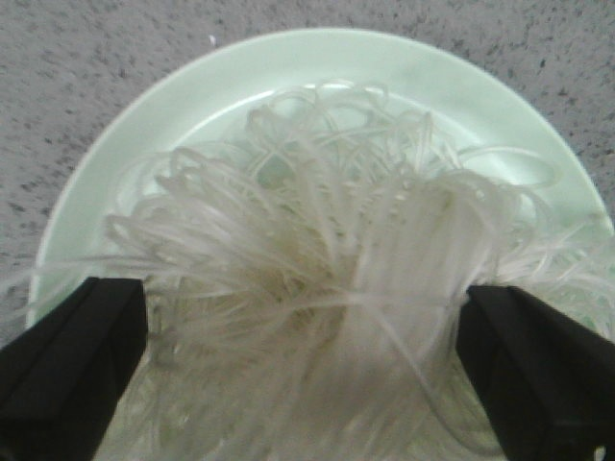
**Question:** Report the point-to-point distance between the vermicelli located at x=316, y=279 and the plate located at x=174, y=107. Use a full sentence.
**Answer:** A straight line from the vermicelli located at x=316, y=279 to the plate located at x=174, y=107 would be 8.9 cm long.

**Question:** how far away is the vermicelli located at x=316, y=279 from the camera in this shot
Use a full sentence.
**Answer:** The distance between the lens and the vermicelli located at x=316, y=279 is 11.1 cm.

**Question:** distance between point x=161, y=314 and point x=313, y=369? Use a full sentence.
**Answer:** The real-world distance between point x=161, y=314 and point x=313, y=369 is approximately 4.2 cm.

